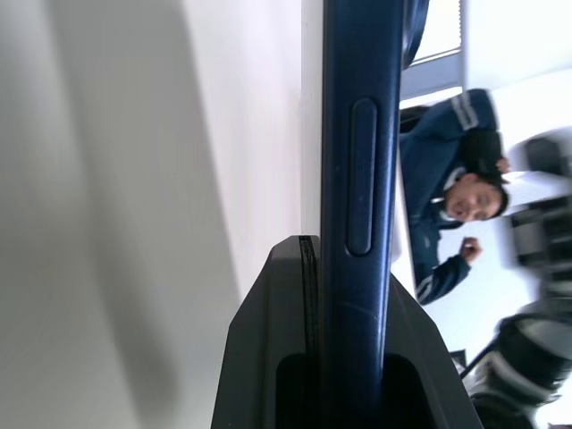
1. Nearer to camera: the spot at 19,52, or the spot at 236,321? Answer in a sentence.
Of the spot at 19,52 and the spot at 236,321, nearest the camera position is the spot at 236,321.
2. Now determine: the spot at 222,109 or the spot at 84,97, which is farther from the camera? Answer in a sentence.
Between the spot at 222,109 and the spot at 84,97, the one lying at greater depth is the spot at 222,109.
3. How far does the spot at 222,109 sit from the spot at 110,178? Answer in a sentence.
The real-world distance between the spot at 110,178 and the spot at 222,109 is approximately 0.075 m.
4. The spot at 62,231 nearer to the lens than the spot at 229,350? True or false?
false
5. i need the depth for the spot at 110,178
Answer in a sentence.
The spot at 110,178 sits 0.111 m from the camera.
